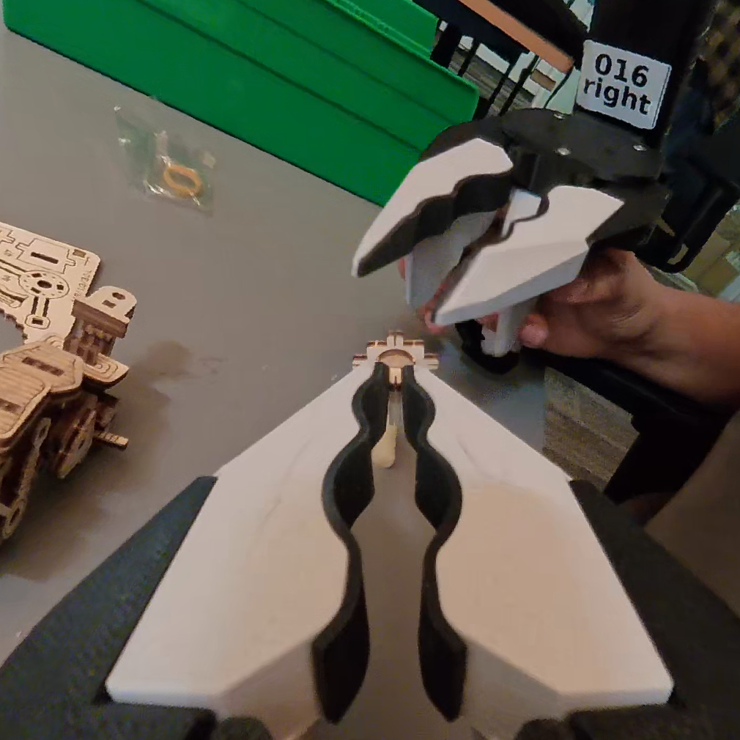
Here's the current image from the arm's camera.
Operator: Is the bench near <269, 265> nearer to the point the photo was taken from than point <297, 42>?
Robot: Yes
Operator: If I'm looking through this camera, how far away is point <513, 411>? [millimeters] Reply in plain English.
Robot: The estimated depth of point <513, 411> from the camera is 332 millimeters.
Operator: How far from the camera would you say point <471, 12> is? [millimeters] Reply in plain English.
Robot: Measured from the camera, point <471, 12> is 1535 millimeters away.
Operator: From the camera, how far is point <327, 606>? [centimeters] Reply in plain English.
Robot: Point <327, 606> is at a depth of 7.2 centimeters.
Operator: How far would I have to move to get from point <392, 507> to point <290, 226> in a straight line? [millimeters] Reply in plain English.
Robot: The direct distance between point <392, 507> and point <290, 226> works out to 201 millimeters.
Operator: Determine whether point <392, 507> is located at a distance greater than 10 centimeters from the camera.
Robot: Yes
